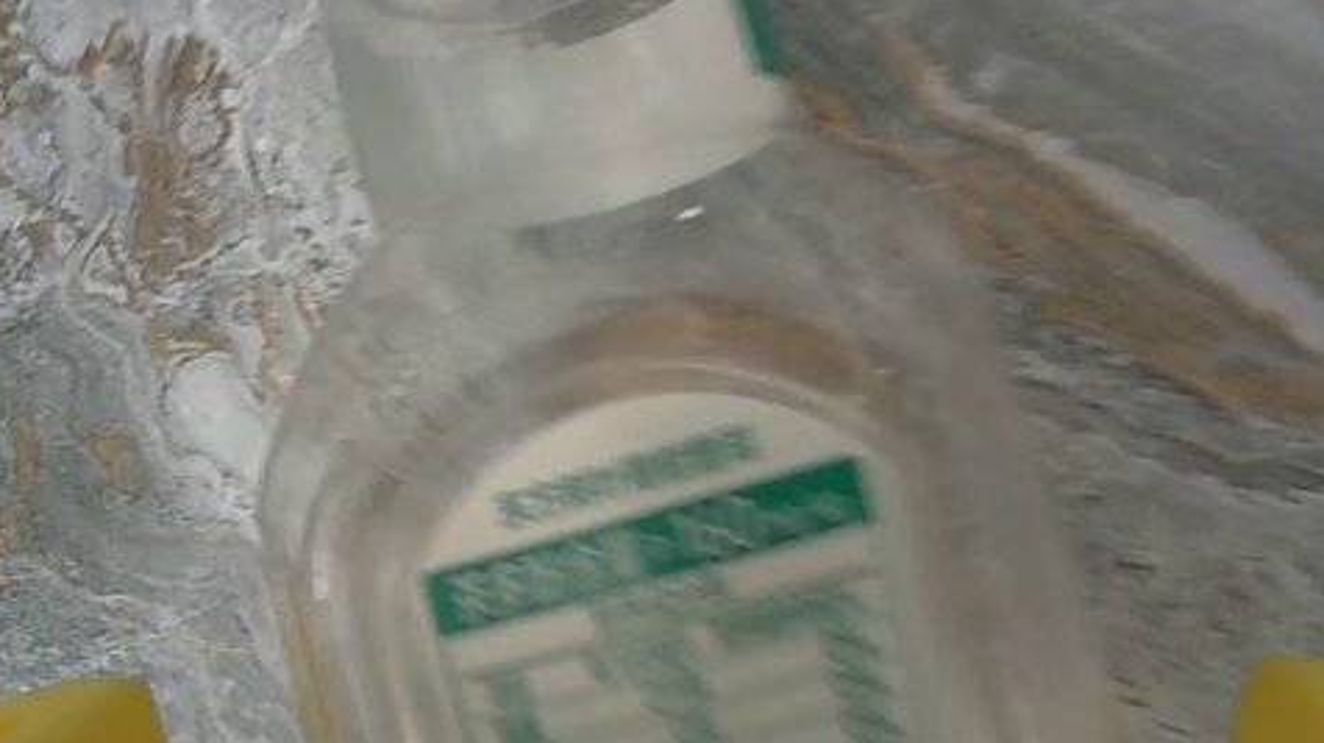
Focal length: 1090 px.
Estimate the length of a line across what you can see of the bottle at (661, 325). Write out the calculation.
Physical span: about 8.3 cm
Endpoints: (283, 423), (965, 248)
Span in pixels = sqrt((965 - 283)^2 + (423 - 248)^2) = 704 px
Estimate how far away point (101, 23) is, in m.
0.14
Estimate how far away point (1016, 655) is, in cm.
7.1
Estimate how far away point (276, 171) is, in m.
0.14
